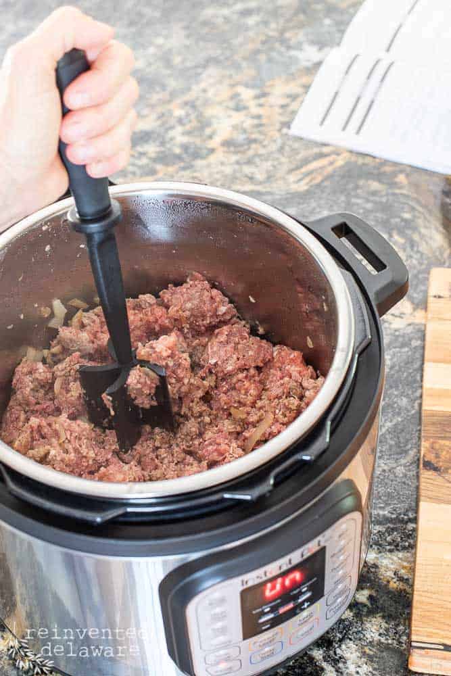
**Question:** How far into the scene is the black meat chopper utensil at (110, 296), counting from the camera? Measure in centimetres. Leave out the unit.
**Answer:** 68.6

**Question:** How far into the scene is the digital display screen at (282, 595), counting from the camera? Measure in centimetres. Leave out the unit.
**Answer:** 63.8

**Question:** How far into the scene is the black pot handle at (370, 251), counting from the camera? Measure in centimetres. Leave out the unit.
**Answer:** 76.2

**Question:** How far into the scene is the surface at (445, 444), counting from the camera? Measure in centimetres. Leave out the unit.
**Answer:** 79.7

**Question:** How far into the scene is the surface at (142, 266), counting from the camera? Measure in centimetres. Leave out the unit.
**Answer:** 84.3

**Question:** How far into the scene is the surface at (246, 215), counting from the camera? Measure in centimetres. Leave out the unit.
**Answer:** 77.7

